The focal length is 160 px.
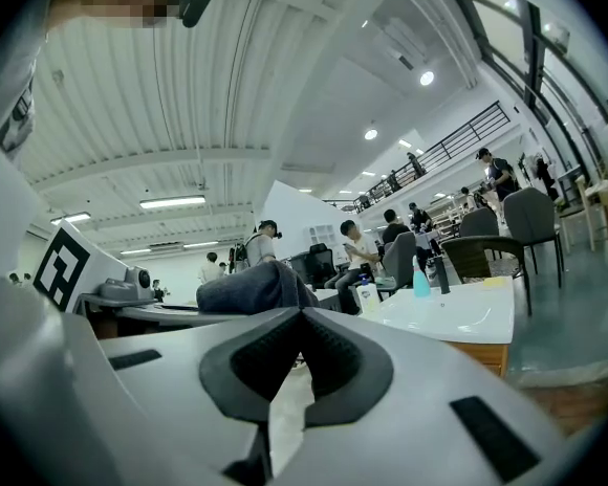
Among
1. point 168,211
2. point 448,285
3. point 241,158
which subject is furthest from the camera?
point 168,211

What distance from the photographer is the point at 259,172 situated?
2.665 meters

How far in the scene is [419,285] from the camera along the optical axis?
67.4 cm

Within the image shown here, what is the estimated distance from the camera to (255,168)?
2.503 meters

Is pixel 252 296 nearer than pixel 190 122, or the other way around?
pixel 252 296

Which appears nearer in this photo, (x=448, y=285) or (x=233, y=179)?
(x=448, y=285)

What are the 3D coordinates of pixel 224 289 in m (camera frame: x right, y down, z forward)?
(-0.064, 0.038, 0.119)

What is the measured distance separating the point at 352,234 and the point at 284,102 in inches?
70.59

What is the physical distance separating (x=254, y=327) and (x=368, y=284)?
71.3 centimetres

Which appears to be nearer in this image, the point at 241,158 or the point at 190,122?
the point at 190,122

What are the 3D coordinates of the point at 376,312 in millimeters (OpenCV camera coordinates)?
(327, 318, 653)

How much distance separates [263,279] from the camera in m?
0.132

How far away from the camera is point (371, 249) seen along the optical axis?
1860mm

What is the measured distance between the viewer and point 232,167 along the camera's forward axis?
92.01 inches

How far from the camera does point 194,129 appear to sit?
4.531 ft

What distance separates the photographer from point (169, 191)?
7.622ft

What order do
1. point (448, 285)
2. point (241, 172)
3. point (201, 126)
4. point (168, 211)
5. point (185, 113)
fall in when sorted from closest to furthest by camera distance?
point (448, 285) < point (185, 113) < point (201, 126) < point (241, 172) < point (168, 211)

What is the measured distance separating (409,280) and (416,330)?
2.685ft

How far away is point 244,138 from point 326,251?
7.780 feet

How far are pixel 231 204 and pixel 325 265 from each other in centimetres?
260.1

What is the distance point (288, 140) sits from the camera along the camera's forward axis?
72.10 inches

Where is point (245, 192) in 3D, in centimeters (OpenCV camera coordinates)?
(-125.2, -108.1, 317.7)

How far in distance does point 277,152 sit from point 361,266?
188.3cm
